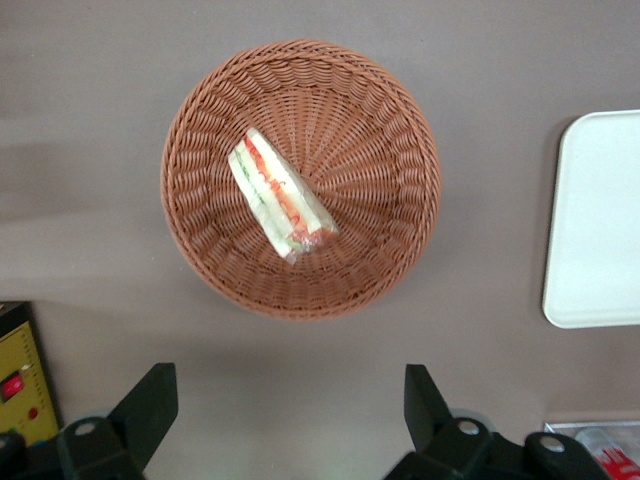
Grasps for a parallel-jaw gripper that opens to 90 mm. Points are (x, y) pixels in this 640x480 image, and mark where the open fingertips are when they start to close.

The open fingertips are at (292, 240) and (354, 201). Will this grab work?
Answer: No

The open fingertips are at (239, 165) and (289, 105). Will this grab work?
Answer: No

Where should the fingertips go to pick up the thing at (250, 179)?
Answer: [[248, 234], [315, 178]]

